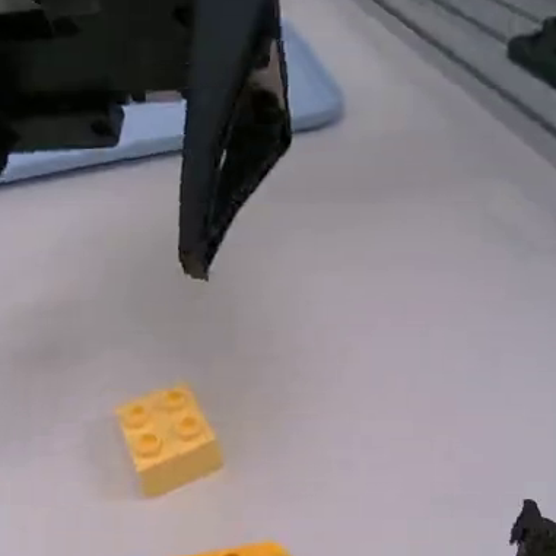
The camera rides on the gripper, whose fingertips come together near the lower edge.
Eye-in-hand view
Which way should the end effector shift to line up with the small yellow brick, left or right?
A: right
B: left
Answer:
B
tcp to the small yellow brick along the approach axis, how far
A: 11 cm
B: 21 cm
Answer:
A
